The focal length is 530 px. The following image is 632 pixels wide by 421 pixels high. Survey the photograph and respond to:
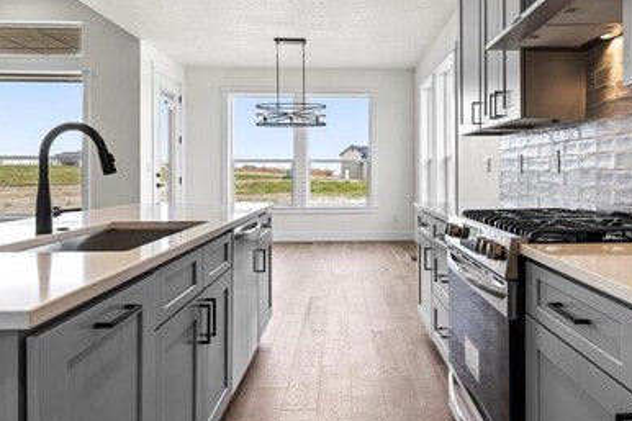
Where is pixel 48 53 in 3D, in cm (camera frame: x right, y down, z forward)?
(-304, -182, 624)

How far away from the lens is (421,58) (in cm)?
698

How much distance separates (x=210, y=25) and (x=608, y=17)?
187 inches

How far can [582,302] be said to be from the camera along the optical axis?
1.13m

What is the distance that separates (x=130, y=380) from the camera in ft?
4.31

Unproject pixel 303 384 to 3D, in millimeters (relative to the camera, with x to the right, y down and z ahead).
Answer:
(-53, 892, 2816)

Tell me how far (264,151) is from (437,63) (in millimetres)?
3280

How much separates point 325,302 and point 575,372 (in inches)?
130

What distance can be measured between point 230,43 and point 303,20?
142 cm

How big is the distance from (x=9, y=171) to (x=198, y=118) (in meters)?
2.61

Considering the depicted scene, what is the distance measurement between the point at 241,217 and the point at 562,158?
1610mm

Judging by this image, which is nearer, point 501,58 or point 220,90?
point 501,58

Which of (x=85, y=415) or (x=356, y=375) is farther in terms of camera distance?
(x=356, y=375)

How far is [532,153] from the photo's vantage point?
114 inches

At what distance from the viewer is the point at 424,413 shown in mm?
2448

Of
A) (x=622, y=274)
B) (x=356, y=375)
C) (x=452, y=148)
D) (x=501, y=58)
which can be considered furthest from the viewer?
(x=452, y=148)

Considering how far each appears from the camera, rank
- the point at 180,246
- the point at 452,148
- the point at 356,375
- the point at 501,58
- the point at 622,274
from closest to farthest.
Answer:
the point at 622,274 < the point at 180,246 < the point at 501,58 < the point at 356,375 < the point at 452,148

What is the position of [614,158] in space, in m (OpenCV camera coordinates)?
(1.22, -0.21, 2.03)

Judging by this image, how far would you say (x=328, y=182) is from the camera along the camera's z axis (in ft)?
26.9

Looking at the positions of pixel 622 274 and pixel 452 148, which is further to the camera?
pixel 452 148

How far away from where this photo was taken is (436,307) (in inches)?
117

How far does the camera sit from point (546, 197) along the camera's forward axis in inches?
107

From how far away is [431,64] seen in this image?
628cm
